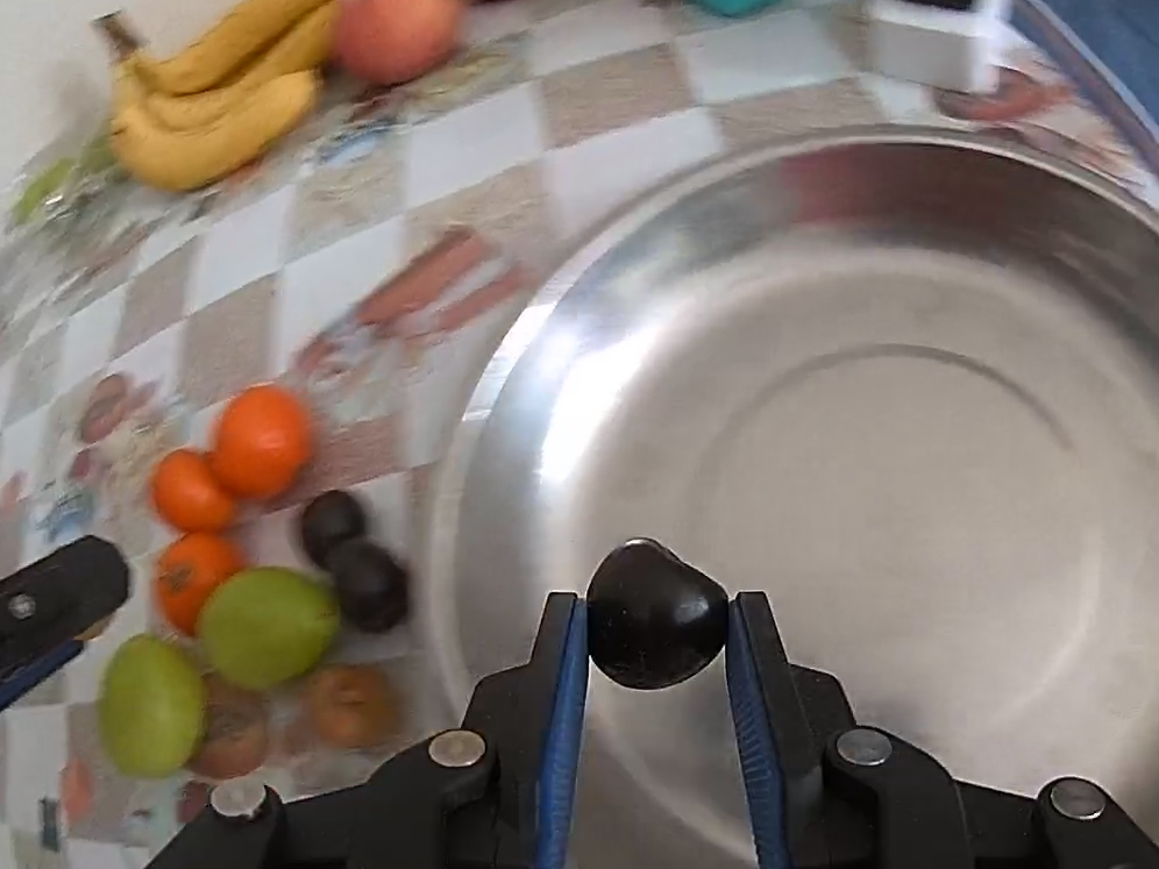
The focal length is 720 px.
<question>Any idea how wide the dark fruit at (655,629) is in centimetres?</question>
<answer>2.6</answer>
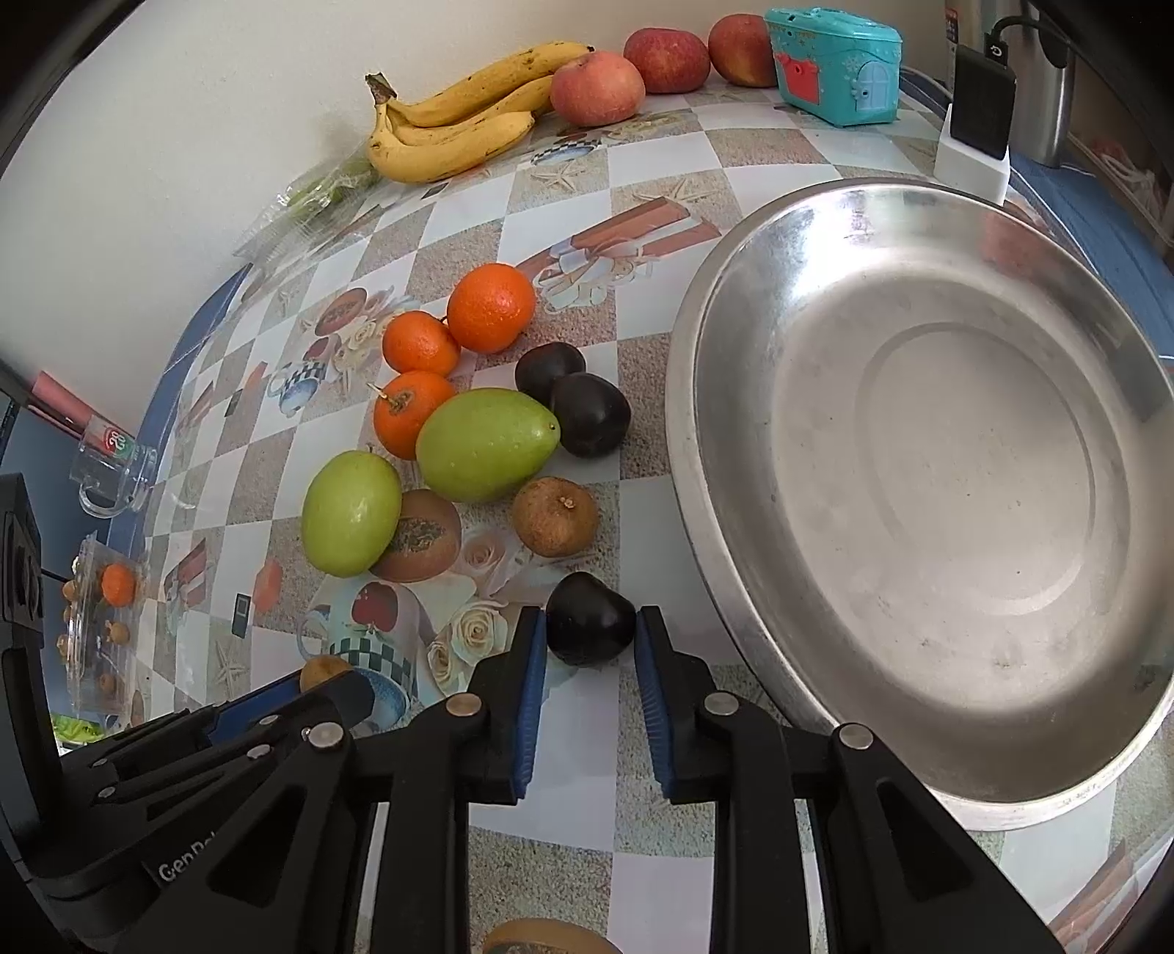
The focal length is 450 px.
<question>Any idea how wide the dark plum at (588,618) is in centimetres?</question>
<answer>2.6</answer>
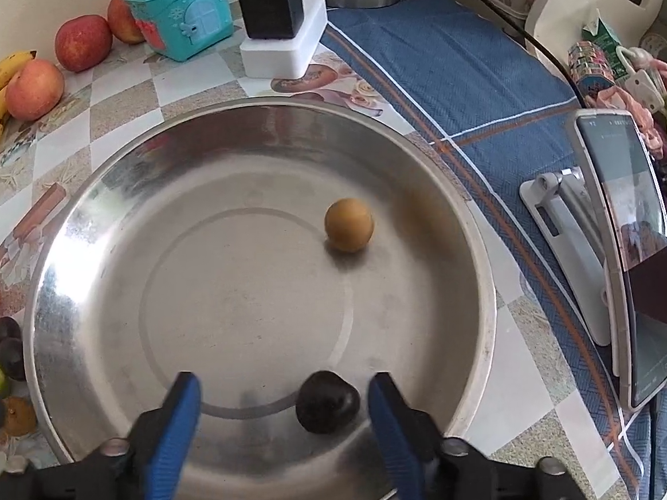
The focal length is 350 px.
<question>Any idea how wide the tan fruit at (349,225) is in centimetres?</question>
<answer>2.4</answer>
